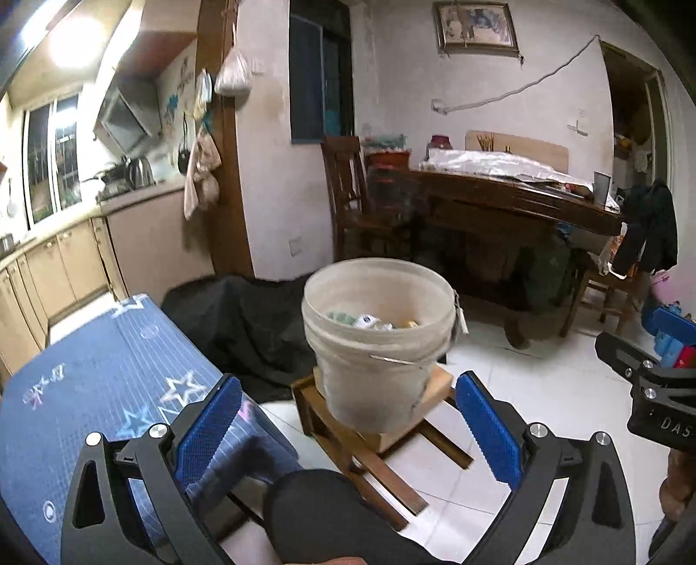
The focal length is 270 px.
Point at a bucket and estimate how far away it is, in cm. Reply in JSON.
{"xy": [376, 343], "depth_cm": 33.4}
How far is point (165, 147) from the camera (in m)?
1.23
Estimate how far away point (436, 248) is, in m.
1.74
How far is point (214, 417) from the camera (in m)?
0.08
